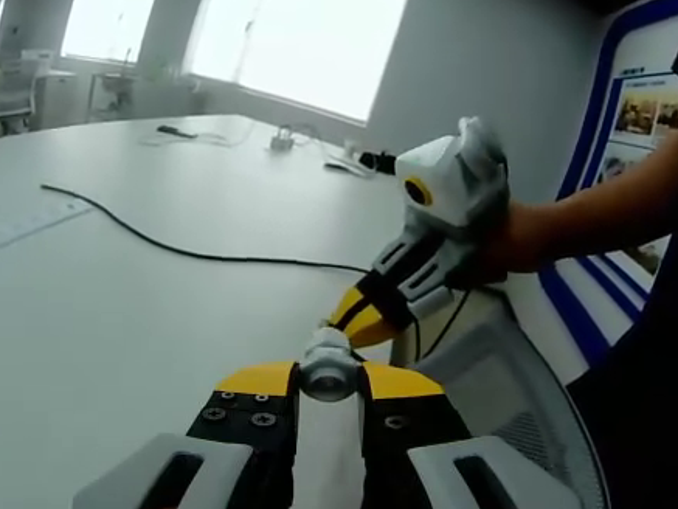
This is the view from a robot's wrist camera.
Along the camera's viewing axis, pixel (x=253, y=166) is 1.05 m out.
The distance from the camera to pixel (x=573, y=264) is 1.64 m.
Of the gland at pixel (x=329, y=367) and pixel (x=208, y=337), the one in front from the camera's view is the gland at pixel (x=329, y=367).
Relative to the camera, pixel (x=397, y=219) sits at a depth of 1.03 m.
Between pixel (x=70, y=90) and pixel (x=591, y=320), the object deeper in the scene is pixel (x=70, y=90).
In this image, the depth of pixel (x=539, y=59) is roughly 1.72 m.
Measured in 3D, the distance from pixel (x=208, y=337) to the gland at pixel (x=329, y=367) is 0.30 m.
